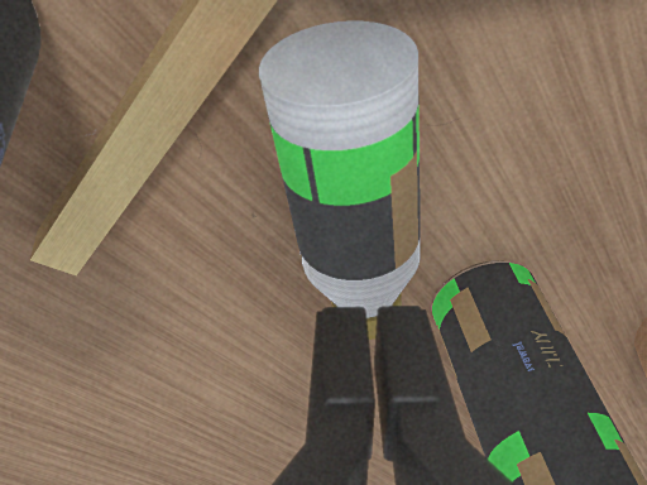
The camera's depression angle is 44°.
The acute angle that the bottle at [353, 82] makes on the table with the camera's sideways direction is 83°.
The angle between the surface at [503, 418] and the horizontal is 90°.
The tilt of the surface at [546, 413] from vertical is 0°.
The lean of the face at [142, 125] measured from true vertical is 90°.
